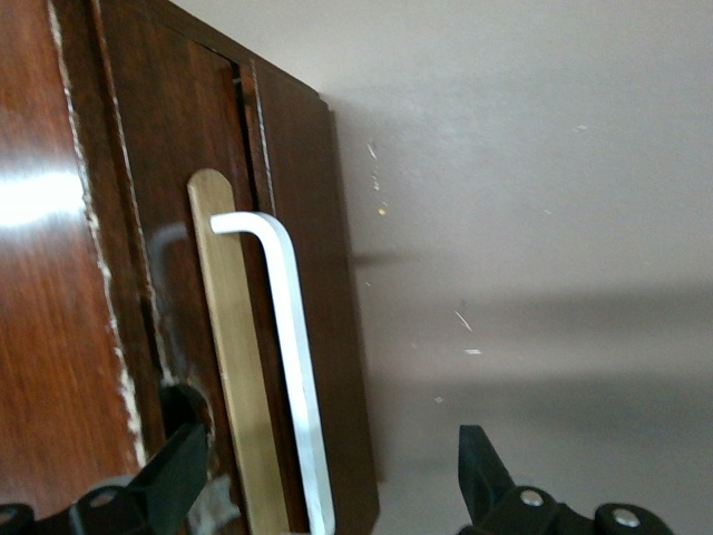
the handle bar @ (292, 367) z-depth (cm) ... 18.2
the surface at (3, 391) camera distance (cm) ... 16.4
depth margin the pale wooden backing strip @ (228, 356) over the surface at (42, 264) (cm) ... 3.7
